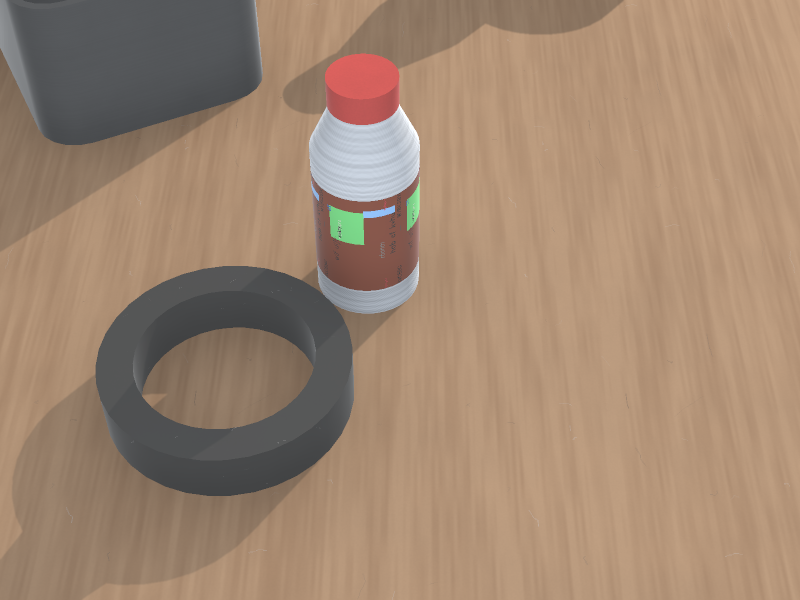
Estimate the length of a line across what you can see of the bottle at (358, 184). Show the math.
Actual size ≈ 4.6 cm
Edges: (311, 184), (419, 184)
Size in pixels = 419 - 311 = 108 px
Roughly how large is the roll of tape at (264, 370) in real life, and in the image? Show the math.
Actual size ≈ 10.4 cm
Edges: (104, 411), (352, 349)
Size in pixels = √((352 - 104)² + (411 - 349)²) = 256 px
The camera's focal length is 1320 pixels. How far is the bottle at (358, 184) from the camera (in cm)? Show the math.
Distance = focal length · actual size / size in pixels = 1320 · 4.6 / 108 = 56.2 cm
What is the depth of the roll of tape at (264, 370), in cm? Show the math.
Distance = focal length · actual size / size in pixels = 1320 · 10.4 / 256 = 53.6 cm
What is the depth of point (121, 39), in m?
0.647
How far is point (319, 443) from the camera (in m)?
0.535
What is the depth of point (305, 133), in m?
0.686
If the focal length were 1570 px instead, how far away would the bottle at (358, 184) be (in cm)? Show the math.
Distance = focal length · actual size / size in pixels = 1570 · 4.6 / 108 = 66.9 cm
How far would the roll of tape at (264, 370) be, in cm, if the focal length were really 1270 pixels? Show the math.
Distance = focal length · actual size / size in pixels = 1270 · 10.4 / 256 = 51.6 cm
